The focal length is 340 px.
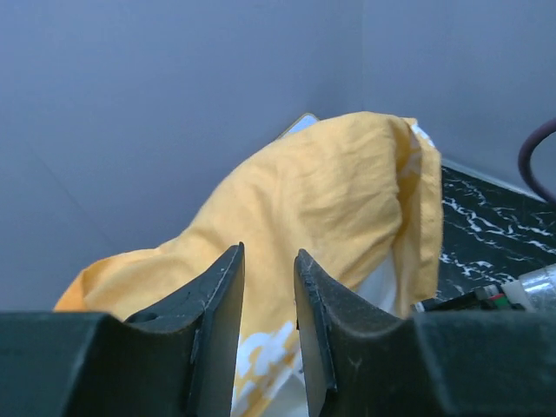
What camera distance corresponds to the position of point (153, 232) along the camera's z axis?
726 millimetres

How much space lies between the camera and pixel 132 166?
2.062ft

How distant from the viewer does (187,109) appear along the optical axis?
0.653m

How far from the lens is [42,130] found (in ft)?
1.659

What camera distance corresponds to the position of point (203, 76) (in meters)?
0.645

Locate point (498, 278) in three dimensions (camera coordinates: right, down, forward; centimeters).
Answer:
(43.9, 13.1, 65.3)

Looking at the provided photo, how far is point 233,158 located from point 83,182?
322 millimetres

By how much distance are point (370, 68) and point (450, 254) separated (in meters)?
0.537

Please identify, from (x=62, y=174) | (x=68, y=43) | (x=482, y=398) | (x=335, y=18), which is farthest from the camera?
(x=335, y=18)

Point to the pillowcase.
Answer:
[330, 191]

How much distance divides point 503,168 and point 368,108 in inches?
15.53

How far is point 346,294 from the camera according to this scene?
0.091m

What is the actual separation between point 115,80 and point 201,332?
58.6 centimetres

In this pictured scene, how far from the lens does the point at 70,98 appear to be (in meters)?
0.513

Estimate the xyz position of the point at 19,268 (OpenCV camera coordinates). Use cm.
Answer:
(-42.6, 9.7, 56.8)

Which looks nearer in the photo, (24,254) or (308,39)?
(24,254)

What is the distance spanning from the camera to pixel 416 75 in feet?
2.713

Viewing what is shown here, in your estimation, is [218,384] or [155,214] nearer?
[218,384]
